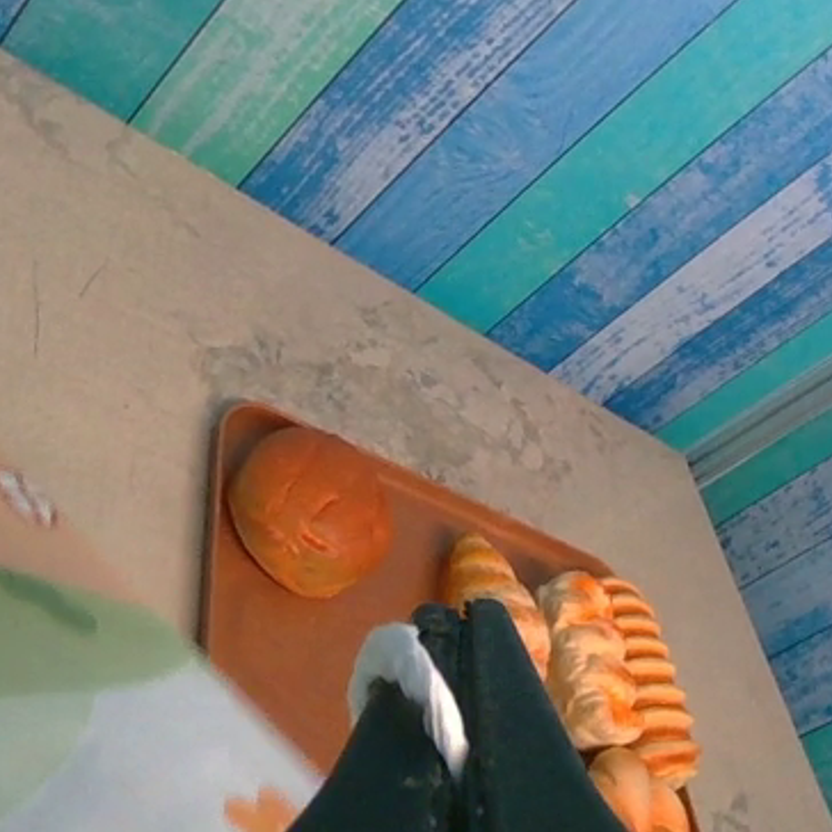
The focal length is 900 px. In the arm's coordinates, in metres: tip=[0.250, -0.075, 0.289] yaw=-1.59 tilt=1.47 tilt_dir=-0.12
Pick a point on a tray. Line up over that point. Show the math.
Tray: at (289, 648)
Going straight down, the gripper lands: below the picture
Offset right in the picture ≈ 0.146 m
Offset up in the picture ≈ 0.214 m
Picture right, in the arm's axes = (cos(yaw), sin(yaw)) = (cos(-1.59), sin(-1.59)) = (-0.019, -1.000)
Picture up, in the arm's axes = (-sin(yaw), cos(yaw)) = (1.000, -0.019)
Move = offset right · picture right + offset up · picture up = 0.146 · (-0.019, -1.000) + 0.214 · (1.000, -0.019) = (0.211, -0.150) m
Target = tip + move = (0.250, -0.075) + (0.211, -0.150) = (0.461, -0.225) m
Length of the move = √(0.211² + (-0.150)²) = 0.259 m
Lined up before moving (within 0.02 m)? 0.259 ≥ 0.02, so no
